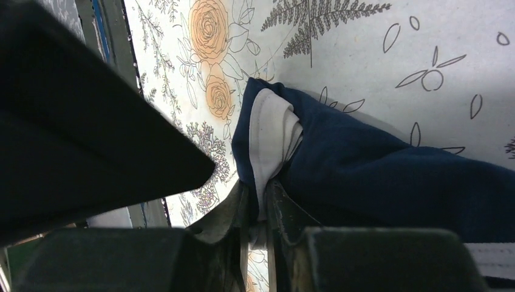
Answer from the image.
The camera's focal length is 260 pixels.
which way to nudge the arm for the navy fabric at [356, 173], left or right
Right.

